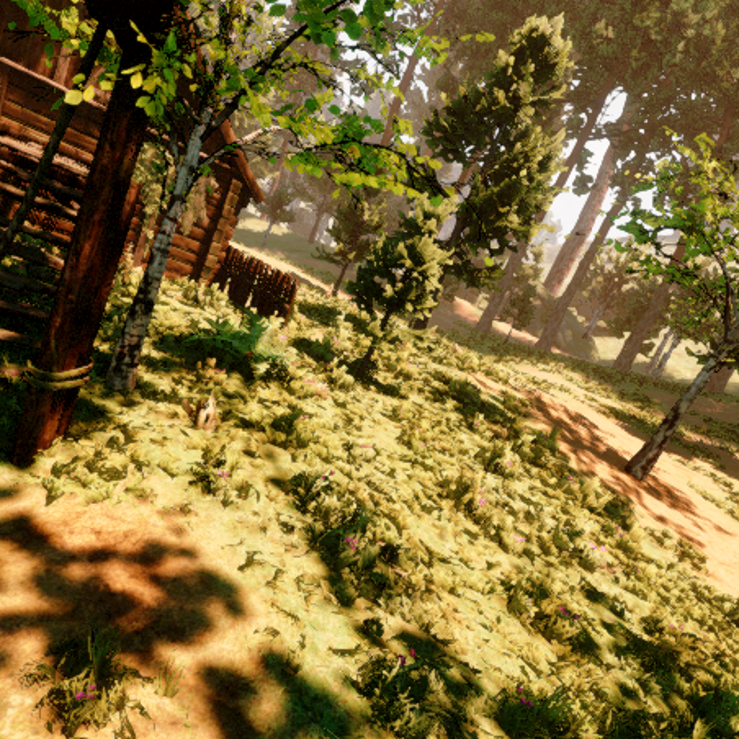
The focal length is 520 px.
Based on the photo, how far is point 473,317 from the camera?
1622 inches

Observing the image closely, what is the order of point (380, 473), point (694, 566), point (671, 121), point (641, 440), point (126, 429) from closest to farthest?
point (126, 429) < point (380, 473) < point (694, 566) < point (641, 440) < point (671, 121)

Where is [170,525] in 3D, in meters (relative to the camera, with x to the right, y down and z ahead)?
(-1.45, 1.14, 3.61)

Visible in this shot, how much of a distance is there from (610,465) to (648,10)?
26786 mm

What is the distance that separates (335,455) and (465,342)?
27089mm

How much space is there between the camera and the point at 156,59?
265 cm

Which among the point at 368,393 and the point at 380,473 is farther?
the point at 368,393

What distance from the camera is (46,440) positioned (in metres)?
3.80

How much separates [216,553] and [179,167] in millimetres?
3455

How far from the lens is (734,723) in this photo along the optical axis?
184 inches

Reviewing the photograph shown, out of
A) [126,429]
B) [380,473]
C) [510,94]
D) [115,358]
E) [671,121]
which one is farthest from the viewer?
[671,121]

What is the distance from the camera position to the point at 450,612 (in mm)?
4118

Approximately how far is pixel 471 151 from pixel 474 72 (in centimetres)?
2618

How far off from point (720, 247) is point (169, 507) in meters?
10.4

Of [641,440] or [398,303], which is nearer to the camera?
[398,303]

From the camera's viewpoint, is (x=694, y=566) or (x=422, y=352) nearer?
(x=694, y=566)

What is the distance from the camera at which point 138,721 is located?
2.24m

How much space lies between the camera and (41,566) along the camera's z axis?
2839 mm

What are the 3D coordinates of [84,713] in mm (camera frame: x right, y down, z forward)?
(-1252, 1513, 2103)

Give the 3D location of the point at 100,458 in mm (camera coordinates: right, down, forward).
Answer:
(-2180, 724, 3984)

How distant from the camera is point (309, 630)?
3185 millimetres

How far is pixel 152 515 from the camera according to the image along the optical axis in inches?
143

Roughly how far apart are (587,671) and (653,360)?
42.3 meters
